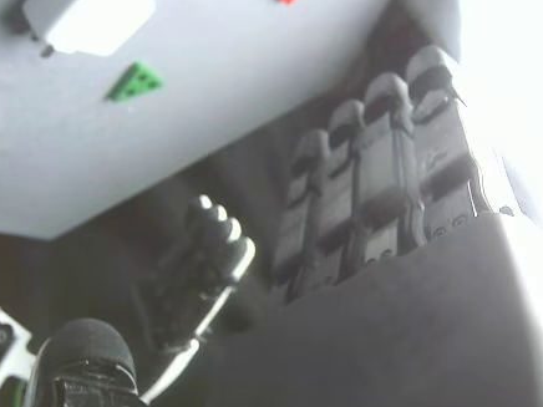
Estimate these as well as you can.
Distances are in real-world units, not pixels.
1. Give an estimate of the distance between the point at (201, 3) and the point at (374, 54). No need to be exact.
approximately 15 in
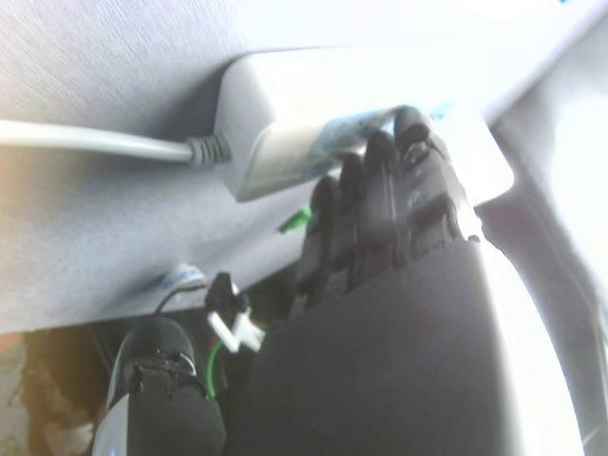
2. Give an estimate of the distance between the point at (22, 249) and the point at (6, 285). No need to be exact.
approximately 2 in
